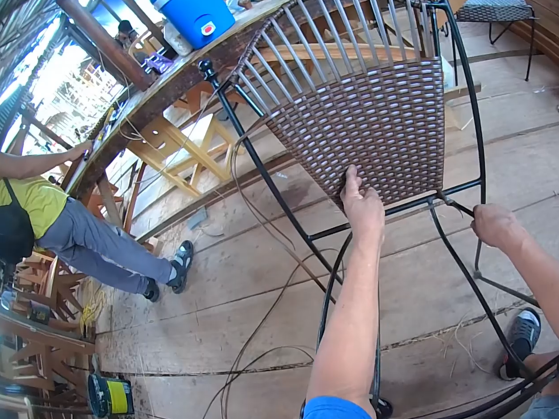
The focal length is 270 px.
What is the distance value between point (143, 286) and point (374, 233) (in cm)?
146.0

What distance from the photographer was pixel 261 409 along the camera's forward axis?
0.858 m

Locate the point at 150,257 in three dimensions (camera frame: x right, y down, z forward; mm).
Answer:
(-649, 211, 1229)

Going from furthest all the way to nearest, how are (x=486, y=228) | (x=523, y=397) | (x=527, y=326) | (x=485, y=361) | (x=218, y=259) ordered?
(x=218, y=259) > (x=485, y=361) > (x=527, y=326) > (x=486, y=228) > (x=523, y=397)

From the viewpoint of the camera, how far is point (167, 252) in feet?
5.076

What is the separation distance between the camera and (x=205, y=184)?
162.5 centimetres

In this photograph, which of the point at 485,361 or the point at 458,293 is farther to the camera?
the point at 458,293

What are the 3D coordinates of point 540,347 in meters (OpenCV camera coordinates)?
(0.778, 0.414, 0.460)

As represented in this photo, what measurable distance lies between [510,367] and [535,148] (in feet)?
2.853

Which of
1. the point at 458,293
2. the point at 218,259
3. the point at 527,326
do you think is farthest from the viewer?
the point at 218,259

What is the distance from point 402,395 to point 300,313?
0.482 m

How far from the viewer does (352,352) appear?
0.301 metres

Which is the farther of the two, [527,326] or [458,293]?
[458,293]

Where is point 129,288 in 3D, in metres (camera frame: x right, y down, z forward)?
(-0.889, 0.409, 1.351)

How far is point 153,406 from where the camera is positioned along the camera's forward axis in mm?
1137

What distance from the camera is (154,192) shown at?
1924mm

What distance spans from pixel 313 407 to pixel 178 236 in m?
1.448

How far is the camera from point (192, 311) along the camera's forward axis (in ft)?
4.106

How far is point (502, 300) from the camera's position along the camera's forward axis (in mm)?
619

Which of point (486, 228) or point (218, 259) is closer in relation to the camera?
point (486, 228)

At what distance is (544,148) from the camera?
70.6 cm

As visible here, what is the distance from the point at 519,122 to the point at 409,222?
71.6 centimetres

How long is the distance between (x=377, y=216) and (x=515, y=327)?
68.6cm
